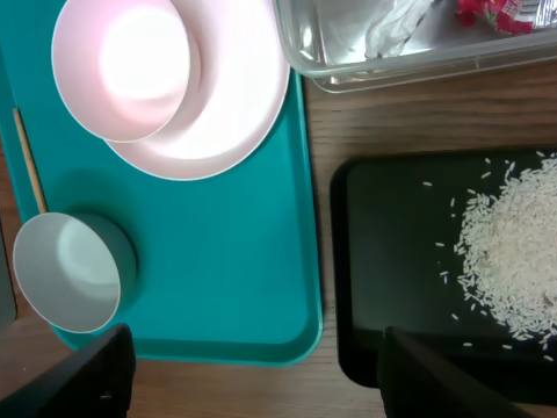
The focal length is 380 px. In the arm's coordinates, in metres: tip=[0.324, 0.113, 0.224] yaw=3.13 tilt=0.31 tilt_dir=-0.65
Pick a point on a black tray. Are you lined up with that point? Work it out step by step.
Black tray: pixel (392, 220)
Going straight down, the gripper lands at: (325, 183)
Gap right in the picture: about 0.055 m
Gap up in the picture: about -0.026 m
Picture right, in the arm's axes = (cos(yaw), sin(yaw)) = (cos(3.13), sin(3.13)) = (-1.000, 0.012)
Picture up, in the arm's axes = (-sin(yaw), cos(yaw)) = (-0.012, -1.000)
Move = gap right * picture right + gap up * picture up = 0.055 * (-1.000, 0.012) + (-0.026) * (-0.012, -1.000) = (-0.055, 0.027) m
Goal = tip + move = (0.324, 0.113) + (-0.055, 0.027) = (0.269, 0.140) m
Distance to move = sqrt((-0.055)^2 + 0.027^2) = 0.061 m
Lined up (within 0.02 m)? 0.061 >= 0.02, so no
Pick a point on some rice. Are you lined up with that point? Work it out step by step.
Rice: pixel (534, 230)
Going straight down, the gripper lands at: (325, 183)
Gap right in the picture: about 0.151 m
Gap up in the picture: about -0.024 m
Picture right, in the arm's axes = (cos(yaw), sin(yaw)) = (cos(3.13), sin(3.13)) = (-1.000, 0.012)
Picture up, in the arm's axes = (-sin(yaw), cos(yaw)) = (-0.012, -1.000)
Move = gap right * picture right + gap up * picture up = 0.151 * (-1.000, 0.012) + (-0.024) * (-0.012, -1.000) = (-0.151, 0.026) m
Goal = tip + move = (0.324, 0.113) + (-0.151, 0.026) = (0.173, 0.139) m
Distance to move = sqrt((-0.151)^2 + 0.026^2) = 0.153 m
Lined up (within 0.02 m)? 0.153 >= 0.02, so no
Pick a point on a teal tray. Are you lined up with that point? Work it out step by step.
Teal tray: pixel (219, 230)
Going straight down, the gripper lands at: (325, 183)
Gap right in the picture: about -0.093 m
Gap up in the picture: about -0.048 m
Picture right, in the arm's axes = (cos(yaw), sin(yaw)) = (cos(3.13), sin(3.13)) = (-1.000, 0.012)
Picture up, in the arm's axes = (-sin(yaw), cos(yaw)) = (-0.012, -1.000)
Move = gap right * picture right + gap up * picture up = -0.093 * (-1.000, 0.012) + (-0.048) * (-0.012, -1.000) = (0.094, 0.047) m
Goal = tip + move = (0.324, 0.113) + (0.094, 0.047) = (0.418, 0.160) m
Distance to move = sqrt(0.094^2 + 0.047^2) = 0.105 m
Lined up (within 0.02 m)? 0.105 >= 0.02, so no
